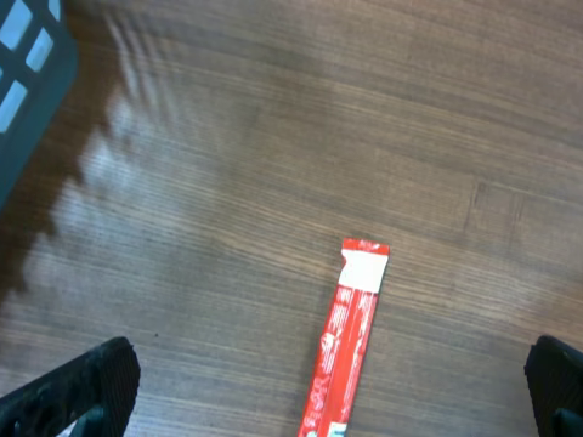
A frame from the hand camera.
**Question:** my fingertips and the red stick packet at (364, 254), less than 7 cm apart?
**Answer:** no

